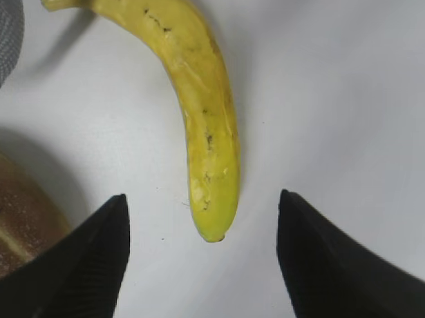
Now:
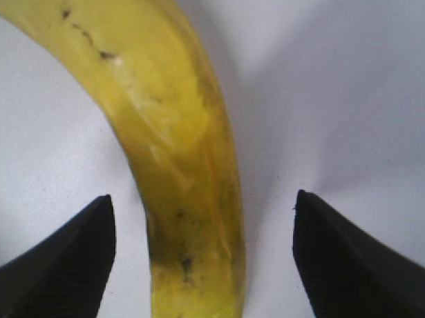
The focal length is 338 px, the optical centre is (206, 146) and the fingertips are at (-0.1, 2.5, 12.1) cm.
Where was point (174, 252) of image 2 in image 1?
[202, 133]
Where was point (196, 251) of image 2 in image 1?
[214, 131]
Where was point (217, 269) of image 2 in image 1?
[225, 141]
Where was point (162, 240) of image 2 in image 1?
[195, 127]
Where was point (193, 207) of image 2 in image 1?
[211, 106]
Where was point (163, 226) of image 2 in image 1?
[195, 119]
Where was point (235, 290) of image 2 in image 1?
[235, 155]
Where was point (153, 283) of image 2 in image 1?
[189, 158]
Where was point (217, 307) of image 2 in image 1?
[226, 164]
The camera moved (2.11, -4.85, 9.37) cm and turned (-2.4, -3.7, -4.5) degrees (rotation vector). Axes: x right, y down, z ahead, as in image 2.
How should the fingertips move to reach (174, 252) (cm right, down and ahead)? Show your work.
Same point in image 1: (202, 133)
Lens distortion: small
Without the rotation = (202, 133) rotated by (2.4, 3.7, 4.5) degrees = (225, 119)
Parallax in y = 119 - 252 = -133 px
Pixels from centre = 119 - 146 = -27 px
Depth = (focal length · move down - pixels from centre · move ahead) / parallax = (338 · (-4.85) - (-27) · 9.37) / (-133) = (-1639.3 - (-252.99)) / (-133) = -1386.31 / (-133) = 10.4 cm
Right of the camera = (x - centre x) · depth / focal length = (174 - 206) · 10.4 / 338 = -1.0 cm
Down from the camera = (y - centre y) · depth / focal length = (252 - 146) · 10.4 / 338 = 3.3 cm
Offset = (right, down, depth) - fingertips = (-1.0, 3.3, 10.4) - (-0.1, 2.5, 12.1) = (-0.9, 0.8, -1.7) cm
If I closed now, would that point be between the fingertips? yes
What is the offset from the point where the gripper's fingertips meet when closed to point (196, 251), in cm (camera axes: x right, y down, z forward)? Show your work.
Same point in image 1: (214, 131)
Lens distortion: small
Without the rotation = (214, 131) rotated by (2.4, 3.7, 4.5) degrees = (238, 118)
Parallax in y = 118 - 251 = -133 px
Pixels from centre = 118 - 146 = -28 px
Depth = (focal length · move down - pixels from centre · move ahead) / parallax = (338 · (-4.85) - (-28) · 9.37) / (-133) = (-1639.3 - (-262.36)) / (-133) = -1376.94 / (-133) = 10.4 cm
Right of the camera = (x - centre x) · depth / focal length = (196 - 206) · 10.4 / 338 = -0.3 cm
Down from the camera = (y - centre y) · depth / focal length = (251 - 146) · 10.4 / 338 = 3.2 cm
Offset = (right, down, depth) - fingertips = (-0.3, 3.2, 10.4) - (-0.1, 2.5, 12.1) = (-0.2, 0.7, -1.7) cm
If I closed now, would that point be between the fingertips? yes
